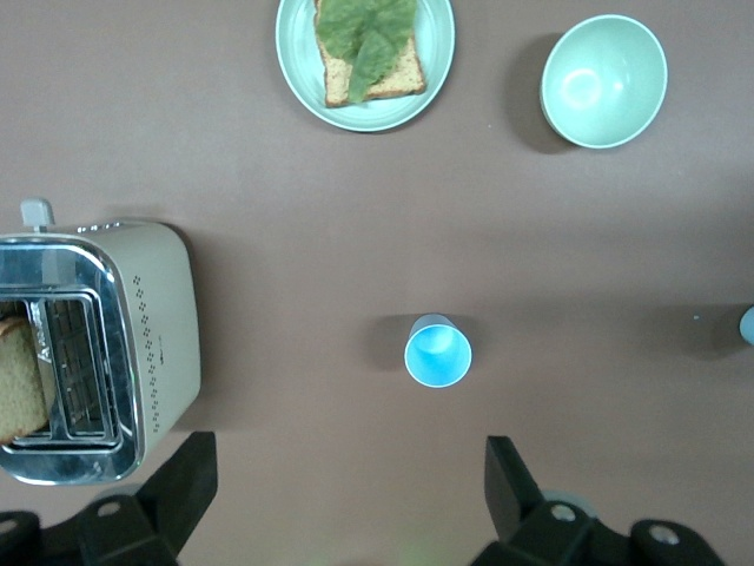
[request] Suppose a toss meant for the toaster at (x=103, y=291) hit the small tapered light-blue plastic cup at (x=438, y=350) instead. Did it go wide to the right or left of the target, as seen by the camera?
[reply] right
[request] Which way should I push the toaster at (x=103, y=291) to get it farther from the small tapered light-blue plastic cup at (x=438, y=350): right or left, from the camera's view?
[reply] left
